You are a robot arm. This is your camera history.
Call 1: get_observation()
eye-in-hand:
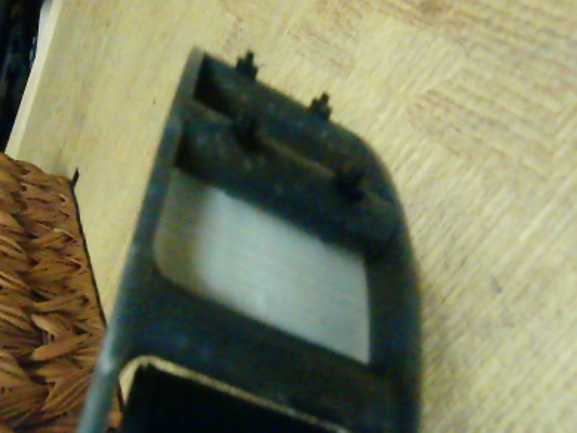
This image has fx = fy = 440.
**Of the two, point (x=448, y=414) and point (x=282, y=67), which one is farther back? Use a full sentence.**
Of point (x=448, y=414) and point (x=282, y=67), the camera is farther from point (x=282, y=67).

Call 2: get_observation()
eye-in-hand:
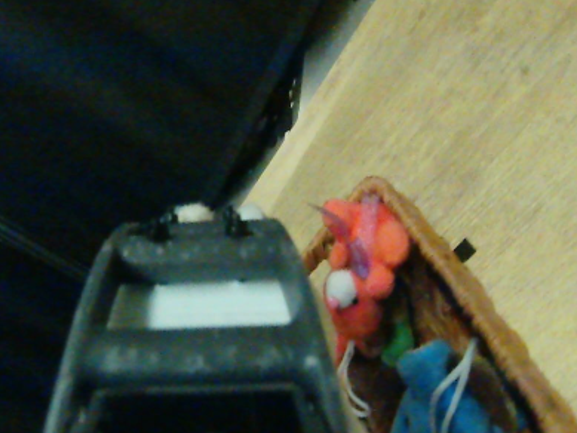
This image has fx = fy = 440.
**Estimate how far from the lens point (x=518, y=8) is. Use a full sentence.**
Relative to the camera, point (x=518, y=8) sits at a depth of 34.6cm.

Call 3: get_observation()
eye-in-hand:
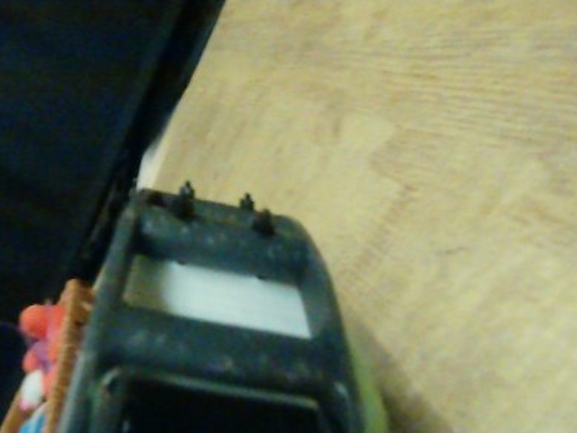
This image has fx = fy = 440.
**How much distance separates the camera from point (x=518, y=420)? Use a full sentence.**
From where the picture was taken, point (x=518, y=420) is about 12.4cm away.

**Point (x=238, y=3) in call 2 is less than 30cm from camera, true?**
no

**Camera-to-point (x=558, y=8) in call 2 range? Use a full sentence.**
Seen from the camera, point (x=558, y=8) in call 2 lies at a depth of 31.9cm.

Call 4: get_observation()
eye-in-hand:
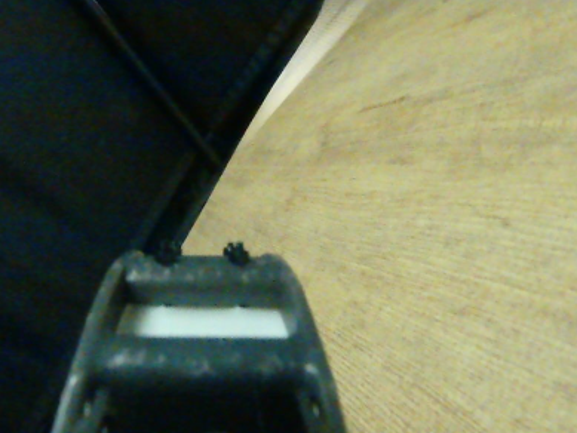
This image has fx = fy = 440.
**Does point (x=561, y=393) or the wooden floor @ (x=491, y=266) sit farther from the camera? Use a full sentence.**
Comparing how far point (x=561, y=393) and the wooden floor @ (x=491, y=266) are from the camera, the farther is the wooden floor @ (x=491, y=266).

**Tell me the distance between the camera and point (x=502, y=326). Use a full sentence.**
From where the picture was taken, point (x=502, y=326) is about 19.8cm away.

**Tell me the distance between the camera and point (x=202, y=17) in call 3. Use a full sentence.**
The image puts point (x=202, y=17) in call 3 at a depth of 55.5cm.

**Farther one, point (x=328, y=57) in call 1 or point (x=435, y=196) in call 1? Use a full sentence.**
Looking at point (x=328, y=57) in call 1 and point (x=435, y=196) in call 1, the one further back is point (x=328, y=57) in call 1.

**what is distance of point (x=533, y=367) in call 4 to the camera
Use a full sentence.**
The distance from the camera to point (x=533, y=367) in call 4 is 18.1cm.

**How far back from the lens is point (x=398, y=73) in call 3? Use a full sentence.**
Measured from the camera, point (x=398, y=73) in call 3 is 21.5cm away.

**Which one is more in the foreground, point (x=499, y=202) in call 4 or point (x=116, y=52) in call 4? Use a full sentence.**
Between point (x=499, y=202) in call 4 and point (x=116, y=52) in call 4, the one more in the foreground is point (x=499, y=202) in call 4.

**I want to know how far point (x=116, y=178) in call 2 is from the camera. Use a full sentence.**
The estimated depth of point (x=116, y=178) in call 2 from the camera is 52.7cm.

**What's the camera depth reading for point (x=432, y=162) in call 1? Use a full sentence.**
Relative to the camera, point (x=432, y=162) in call 1 sits at a depth of 12.6cm.

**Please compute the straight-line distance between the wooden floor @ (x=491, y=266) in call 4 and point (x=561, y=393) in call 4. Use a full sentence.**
The vector from the wooden floor @ (x=491, y=266) in call 4 to point (x=561, y=393) in call 4 has a length of 5.9cm.

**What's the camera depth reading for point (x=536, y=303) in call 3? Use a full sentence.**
The depth of point (x=536, y=303) in call 3 is 13.3cm.

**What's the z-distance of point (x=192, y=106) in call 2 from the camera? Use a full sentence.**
The range from the camera to point (x=192, y=106) in call 2 is 52.3cm.

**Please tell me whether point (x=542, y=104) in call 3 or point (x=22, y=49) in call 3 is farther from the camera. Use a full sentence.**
In terms of distance to the camera, between point (x=542, y=104) in call 3 and point (x=22, y=49) in call 3 the larger belongs to point (x=22, y=49) in call 3.

